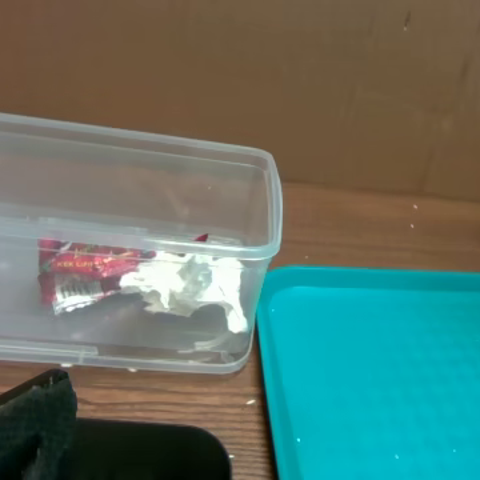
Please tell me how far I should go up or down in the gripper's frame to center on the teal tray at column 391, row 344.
down 6.5 in
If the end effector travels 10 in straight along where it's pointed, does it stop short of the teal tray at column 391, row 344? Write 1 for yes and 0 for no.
0
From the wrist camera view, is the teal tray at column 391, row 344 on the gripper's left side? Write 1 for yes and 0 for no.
0
